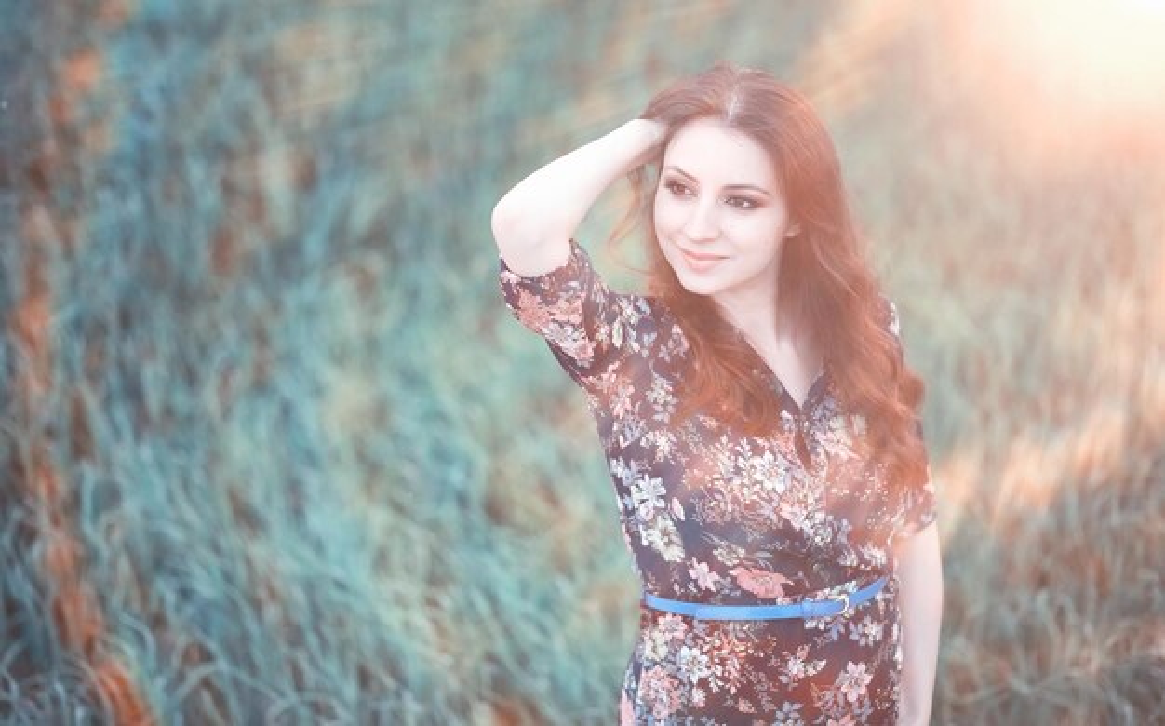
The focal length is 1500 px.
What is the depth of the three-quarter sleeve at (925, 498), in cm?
194.4
